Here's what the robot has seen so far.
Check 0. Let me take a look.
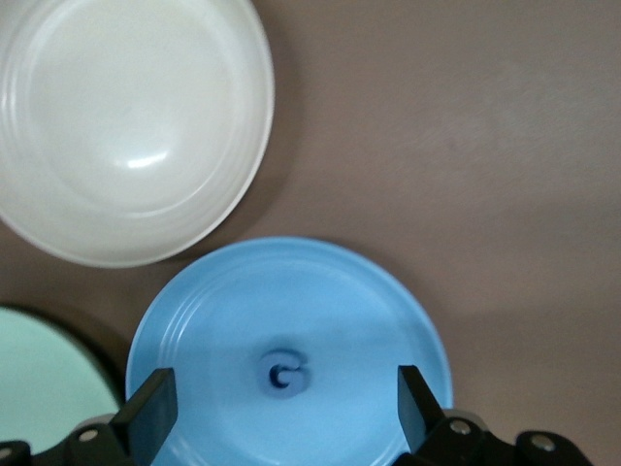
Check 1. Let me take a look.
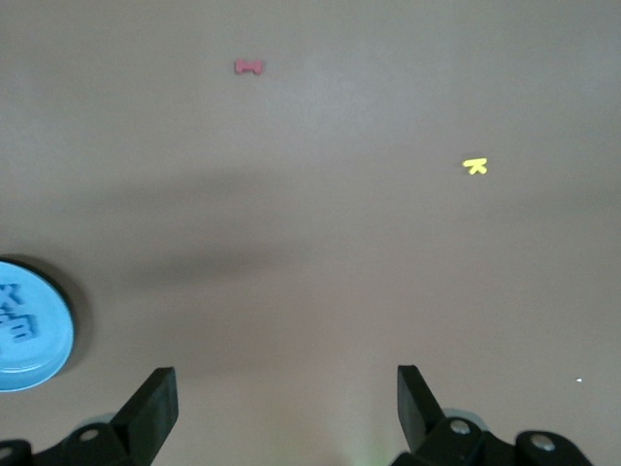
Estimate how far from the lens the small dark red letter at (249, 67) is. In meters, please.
0.476 m
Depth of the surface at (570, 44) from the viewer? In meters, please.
0.509 m
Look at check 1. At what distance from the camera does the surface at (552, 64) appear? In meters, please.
0.514 m
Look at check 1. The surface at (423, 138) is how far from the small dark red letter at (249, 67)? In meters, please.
0.252 m
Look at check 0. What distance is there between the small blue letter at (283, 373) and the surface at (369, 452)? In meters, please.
0.074 m
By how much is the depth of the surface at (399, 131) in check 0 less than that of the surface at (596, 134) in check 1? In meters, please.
0.313 m
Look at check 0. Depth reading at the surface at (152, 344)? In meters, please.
0.230 m
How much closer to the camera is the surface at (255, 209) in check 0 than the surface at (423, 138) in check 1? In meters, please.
0.280 m
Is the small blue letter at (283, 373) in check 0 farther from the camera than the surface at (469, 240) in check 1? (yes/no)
No
